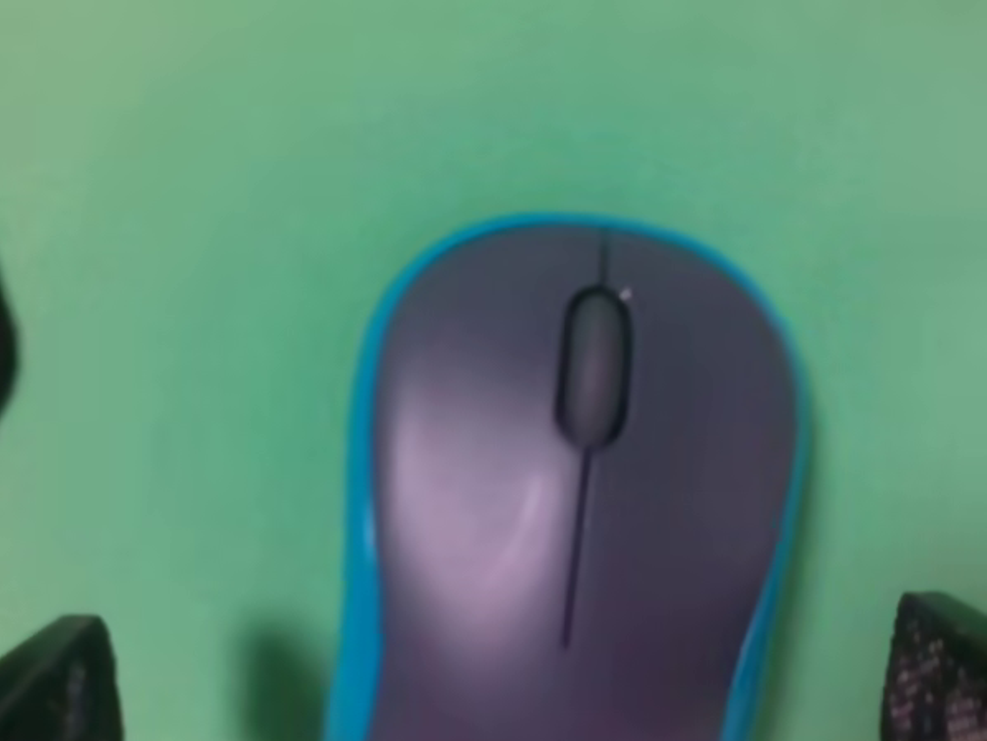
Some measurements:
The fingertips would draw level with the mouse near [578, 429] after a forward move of 0.011 metres.
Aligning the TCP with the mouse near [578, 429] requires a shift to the right.
